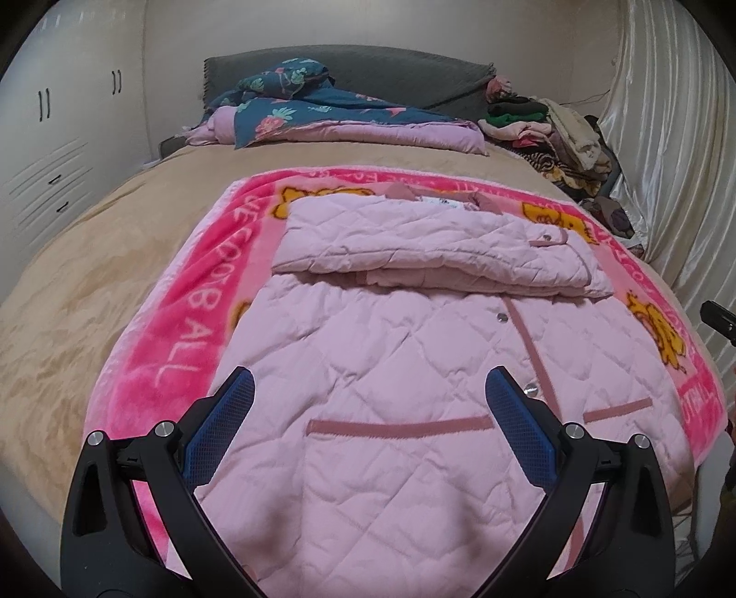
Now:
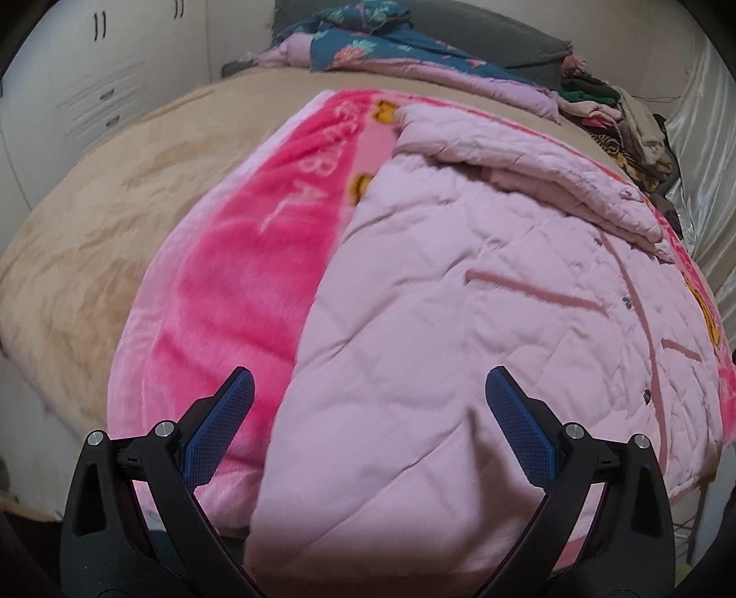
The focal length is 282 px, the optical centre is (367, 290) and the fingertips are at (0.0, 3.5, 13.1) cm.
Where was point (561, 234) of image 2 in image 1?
[445, 332]
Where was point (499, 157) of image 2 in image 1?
[371, 258]
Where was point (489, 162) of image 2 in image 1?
[361, 266]
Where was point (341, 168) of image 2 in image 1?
[225, 296]
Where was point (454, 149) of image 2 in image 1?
[323, 261]
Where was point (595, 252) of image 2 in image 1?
[494, 337]
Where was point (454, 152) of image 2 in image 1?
[323, 264]
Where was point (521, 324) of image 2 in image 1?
[355, 475]
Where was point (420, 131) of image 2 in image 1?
[293, 244]
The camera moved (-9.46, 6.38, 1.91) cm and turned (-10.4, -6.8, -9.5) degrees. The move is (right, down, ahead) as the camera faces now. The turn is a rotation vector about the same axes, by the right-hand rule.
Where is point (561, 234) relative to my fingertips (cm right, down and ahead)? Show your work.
In image 1: (445, 332)
Lens distortion: too large to triangulate
Depth by eye ≈ 23.0 cm
Right of the camera ≈ 19.5 cm
Down from the camera ≈ -5.6 cm
Offset = (right, down, depth) - fingertips = (19.5, -5.6, 23.0) - (0.0, 3.5, 13.1) = (19.5, -9.1, 9.9) cm
Between the fingers? no
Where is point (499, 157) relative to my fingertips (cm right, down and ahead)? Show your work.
In image 1: (371, 258)
Lens distortion: too large to triangulate
Depth by eye ≈ 25.3 cm
Right of the camera ≈ 14.2 cm
Down from the camera ≈ -14.2 cm
Offset = (right, down, depth) - fingertips = (14.2, -14.2, 25.3) - (0.0, 3.5, 13.1) = (14.2, -17.7, 12.2) cm
Between the fingers? no
